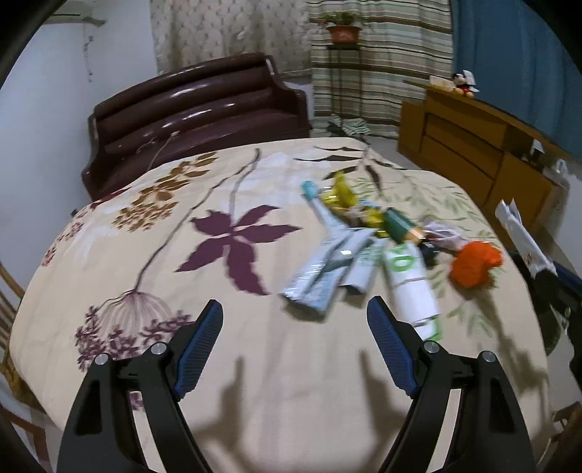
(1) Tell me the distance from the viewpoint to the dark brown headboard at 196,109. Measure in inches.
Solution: About 63.2 inches.
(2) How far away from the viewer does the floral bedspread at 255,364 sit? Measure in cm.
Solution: About 13.8 centimeters.
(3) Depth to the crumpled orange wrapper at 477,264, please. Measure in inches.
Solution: About 5.5 inches.
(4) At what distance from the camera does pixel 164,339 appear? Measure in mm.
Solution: About 150 millimeters.
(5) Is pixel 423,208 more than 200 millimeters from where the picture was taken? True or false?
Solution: True.
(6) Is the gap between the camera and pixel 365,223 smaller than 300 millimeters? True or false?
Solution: True.
